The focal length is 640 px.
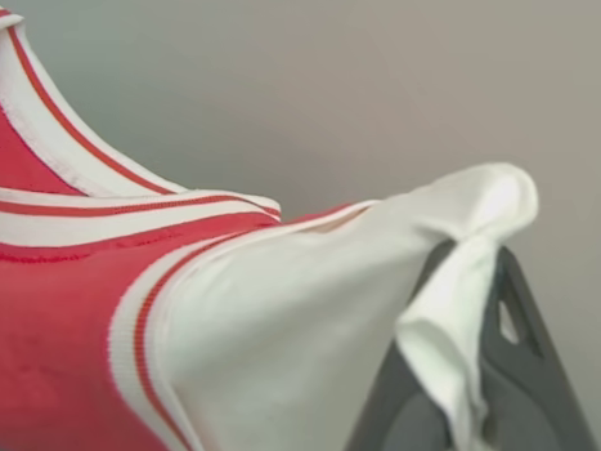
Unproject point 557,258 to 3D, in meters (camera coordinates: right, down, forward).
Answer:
(0.165, 0.022, 0.384)

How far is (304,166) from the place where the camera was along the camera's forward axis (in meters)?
0.489

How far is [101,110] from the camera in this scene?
24.31 inches

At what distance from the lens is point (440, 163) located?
0.405 m

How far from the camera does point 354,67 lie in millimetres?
412

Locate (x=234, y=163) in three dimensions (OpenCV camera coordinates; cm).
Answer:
(-5.1, -5.1, 53.9)

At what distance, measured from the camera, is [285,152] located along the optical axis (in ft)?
1.623

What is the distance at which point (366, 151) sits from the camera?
44.1 cm

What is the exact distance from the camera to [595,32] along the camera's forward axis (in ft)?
0.978

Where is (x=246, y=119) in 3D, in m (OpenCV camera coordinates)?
(-0.039, -0.081, 0.503)

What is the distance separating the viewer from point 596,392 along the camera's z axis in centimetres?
42.0

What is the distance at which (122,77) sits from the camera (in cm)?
57.4
